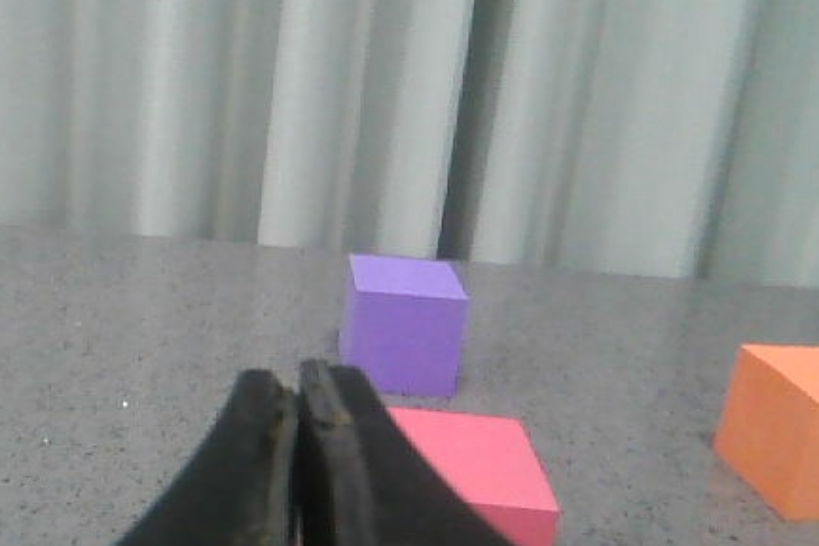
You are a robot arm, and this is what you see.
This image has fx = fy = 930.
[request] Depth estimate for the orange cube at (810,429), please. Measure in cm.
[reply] 42.2 cm
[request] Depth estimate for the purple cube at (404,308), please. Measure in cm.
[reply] 49.8 cm
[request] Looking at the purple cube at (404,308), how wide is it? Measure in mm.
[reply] 65 mm
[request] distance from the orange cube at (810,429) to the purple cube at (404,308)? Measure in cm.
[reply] 19.4 cm
